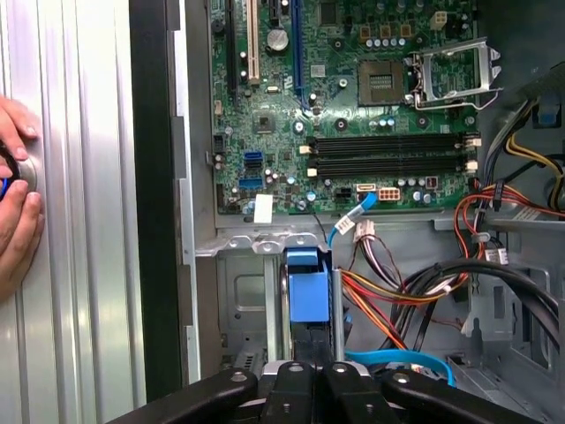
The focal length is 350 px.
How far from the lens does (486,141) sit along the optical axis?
1.079 ft

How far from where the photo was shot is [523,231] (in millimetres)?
261

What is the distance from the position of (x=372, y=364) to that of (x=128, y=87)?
13.33 inches

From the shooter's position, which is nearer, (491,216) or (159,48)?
(159,48)

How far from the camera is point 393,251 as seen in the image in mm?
336

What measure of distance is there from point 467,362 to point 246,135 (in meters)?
0.30

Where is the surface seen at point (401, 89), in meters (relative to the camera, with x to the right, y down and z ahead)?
(0.110, -0.118, 0.322)

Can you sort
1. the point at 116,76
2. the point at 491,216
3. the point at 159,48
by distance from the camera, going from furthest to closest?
the point at 116,76
the point at 491,216
the point at 159,48

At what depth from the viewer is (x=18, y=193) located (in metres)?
0.33

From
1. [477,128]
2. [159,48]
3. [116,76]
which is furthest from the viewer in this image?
[116,76]

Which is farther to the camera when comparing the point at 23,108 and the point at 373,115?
the point at 23,108

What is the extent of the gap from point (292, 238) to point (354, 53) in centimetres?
22.1

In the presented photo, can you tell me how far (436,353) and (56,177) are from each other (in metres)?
0.42

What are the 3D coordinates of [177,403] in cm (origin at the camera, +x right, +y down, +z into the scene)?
(-2.8, 5.0, 9.2)

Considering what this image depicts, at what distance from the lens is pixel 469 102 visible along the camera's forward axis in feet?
1.03

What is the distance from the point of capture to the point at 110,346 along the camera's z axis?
356mm

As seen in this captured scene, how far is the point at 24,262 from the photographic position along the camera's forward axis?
342 millimetres

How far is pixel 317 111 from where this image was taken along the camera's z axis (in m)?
0.33

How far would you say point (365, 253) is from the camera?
0.32 m

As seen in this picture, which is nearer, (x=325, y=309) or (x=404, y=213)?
(x=325, y=309)

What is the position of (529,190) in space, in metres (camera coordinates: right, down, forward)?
(0.237, -0.025, 0.331)

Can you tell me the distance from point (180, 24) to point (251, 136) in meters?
0.15

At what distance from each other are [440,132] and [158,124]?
0.26m
